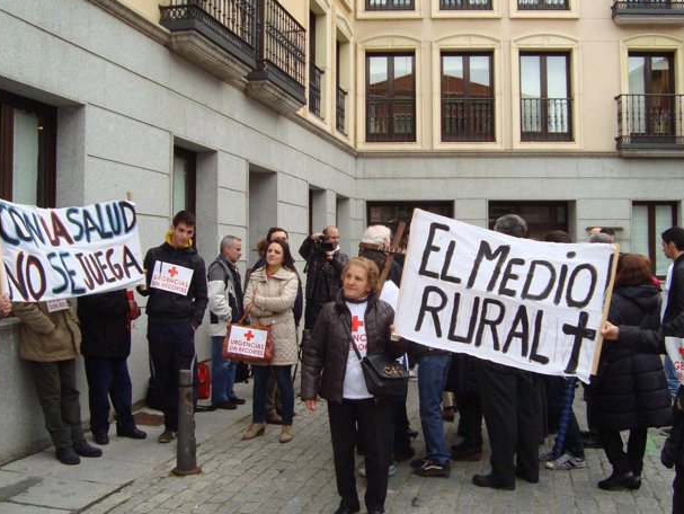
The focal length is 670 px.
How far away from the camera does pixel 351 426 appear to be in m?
4.66

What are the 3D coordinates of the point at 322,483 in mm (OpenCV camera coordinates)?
(-152, 1809, 5436)

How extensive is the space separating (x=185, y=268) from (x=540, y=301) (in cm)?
326

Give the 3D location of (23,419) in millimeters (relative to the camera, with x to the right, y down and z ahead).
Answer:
(-2693, 1375, 5793)

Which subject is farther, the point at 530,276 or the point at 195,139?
the point at 195,139

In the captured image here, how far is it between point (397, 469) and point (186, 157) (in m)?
5.49

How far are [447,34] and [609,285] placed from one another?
13928mm

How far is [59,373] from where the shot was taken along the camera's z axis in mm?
5803

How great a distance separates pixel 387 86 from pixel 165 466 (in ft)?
45.1

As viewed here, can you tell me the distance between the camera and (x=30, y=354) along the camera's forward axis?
223 inches

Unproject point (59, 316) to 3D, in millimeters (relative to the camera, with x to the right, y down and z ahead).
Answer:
(-2398, 501, 5795)

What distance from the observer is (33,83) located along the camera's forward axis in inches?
236

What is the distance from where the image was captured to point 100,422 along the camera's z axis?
20.4 feet

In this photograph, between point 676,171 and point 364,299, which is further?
point 676,171

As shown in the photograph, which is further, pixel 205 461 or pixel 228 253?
pixel 228 253

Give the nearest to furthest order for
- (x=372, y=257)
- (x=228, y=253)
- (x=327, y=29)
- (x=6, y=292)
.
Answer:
1. (x=6, y=292)
2. (x=372, y=257)
3. (x=228, y=253)
4. (x=327, y=29)

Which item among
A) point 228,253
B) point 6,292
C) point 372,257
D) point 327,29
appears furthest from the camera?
point 327,29

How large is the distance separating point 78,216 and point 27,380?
4.85ft

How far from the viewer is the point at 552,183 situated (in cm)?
1710

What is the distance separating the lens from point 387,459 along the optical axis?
462 cm

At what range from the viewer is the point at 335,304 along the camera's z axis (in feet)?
15.5

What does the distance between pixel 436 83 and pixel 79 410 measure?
13.7 meters

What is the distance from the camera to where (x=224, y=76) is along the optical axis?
9438 millimetres
